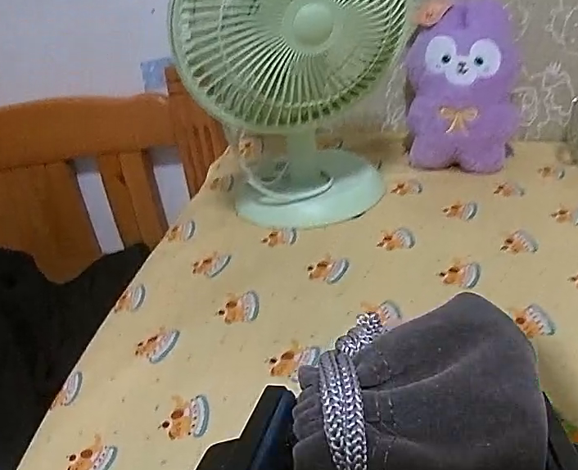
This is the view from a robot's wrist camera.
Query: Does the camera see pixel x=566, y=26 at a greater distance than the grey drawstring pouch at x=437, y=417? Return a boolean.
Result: true
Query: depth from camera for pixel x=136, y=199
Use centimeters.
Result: about 81.7 centimeters
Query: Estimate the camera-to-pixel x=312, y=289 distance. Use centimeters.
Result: about 43.0 centimeters
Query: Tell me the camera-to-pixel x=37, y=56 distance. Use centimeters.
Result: about 73.9 centimeters
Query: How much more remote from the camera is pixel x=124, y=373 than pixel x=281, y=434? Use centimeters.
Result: about 27.0 centimeters
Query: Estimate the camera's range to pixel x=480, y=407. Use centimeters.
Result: about 8.8 centimeters
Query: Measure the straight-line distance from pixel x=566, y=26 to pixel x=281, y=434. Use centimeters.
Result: about 67.6 centimeters
